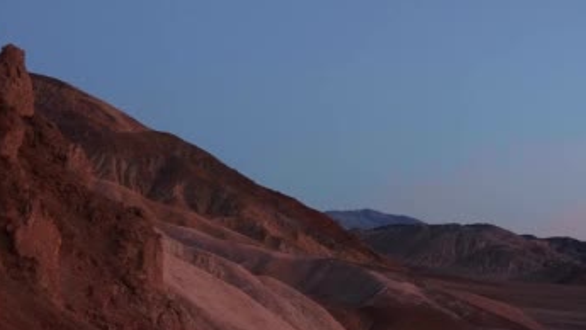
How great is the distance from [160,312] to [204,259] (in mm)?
15350

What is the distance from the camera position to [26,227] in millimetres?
23977

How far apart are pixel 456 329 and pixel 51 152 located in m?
27.7

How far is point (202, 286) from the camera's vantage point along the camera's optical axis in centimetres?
3630

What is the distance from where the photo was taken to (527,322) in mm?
60688

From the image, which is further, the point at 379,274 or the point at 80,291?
the point at 379,274

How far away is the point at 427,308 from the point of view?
182 feet

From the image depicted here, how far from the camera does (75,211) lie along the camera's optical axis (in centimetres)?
2753

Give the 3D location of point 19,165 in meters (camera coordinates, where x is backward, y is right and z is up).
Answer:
(-26.07, -5.25, -0.02)

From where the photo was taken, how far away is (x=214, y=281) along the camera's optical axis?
124 ft

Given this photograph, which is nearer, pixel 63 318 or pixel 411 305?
pixel 63 318

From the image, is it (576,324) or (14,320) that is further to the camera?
(576,324)

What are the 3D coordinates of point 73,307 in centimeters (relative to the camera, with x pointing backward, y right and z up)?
(-2471, -399, -258)

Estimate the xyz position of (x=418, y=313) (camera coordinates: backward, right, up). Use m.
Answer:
(-54.60, 5.05, -5.97)

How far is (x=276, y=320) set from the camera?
38.0 metres

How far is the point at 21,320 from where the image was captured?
73.8 feet

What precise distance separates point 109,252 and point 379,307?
28.9m

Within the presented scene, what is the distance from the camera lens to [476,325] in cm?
5464

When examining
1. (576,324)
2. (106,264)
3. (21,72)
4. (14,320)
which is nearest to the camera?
(14,320)

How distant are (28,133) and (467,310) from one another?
32173 mm

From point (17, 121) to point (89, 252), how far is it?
2.93 meters

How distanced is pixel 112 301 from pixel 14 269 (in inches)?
106

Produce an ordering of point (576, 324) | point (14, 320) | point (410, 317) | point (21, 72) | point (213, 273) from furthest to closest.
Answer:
1. point (576, 324)
2. point (410, 317)
3. point (213, 273)
4. point (21, 72)
5. point (14, 320)
